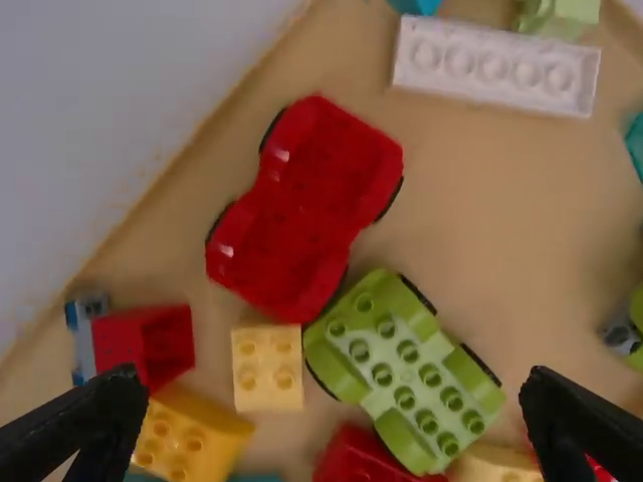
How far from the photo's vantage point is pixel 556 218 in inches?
7.99

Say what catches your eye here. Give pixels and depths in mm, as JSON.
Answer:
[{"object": "long white block", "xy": [494, 65], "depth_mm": 182}, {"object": "small pale yellow block", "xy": [267, 367], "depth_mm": 185}, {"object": "orange-yellow block", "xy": [190, 438], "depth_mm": 184}]

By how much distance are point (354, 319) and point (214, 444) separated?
90 mm

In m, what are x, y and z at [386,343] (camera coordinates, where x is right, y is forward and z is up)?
(0.026, 0.181, -0.046)

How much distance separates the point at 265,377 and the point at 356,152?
4.42 inches

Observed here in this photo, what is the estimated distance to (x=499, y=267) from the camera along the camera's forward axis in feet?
0.667

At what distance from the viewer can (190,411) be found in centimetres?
19.0

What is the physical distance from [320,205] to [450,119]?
0.081m

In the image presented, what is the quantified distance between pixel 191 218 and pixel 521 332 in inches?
7.16

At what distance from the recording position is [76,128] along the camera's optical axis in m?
0.191

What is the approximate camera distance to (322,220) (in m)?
0.175

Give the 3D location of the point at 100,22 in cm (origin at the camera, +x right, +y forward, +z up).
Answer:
(-11.1, 18.8, 10.8)

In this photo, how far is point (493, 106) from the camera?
19.6cm

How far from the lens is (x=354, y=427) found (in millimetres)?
208

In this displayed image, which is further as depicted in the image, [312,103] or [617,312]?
[617,312]

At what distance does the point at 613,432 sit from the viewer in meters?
0.065

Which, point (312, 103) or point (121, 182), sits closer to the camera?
point (312, 103)
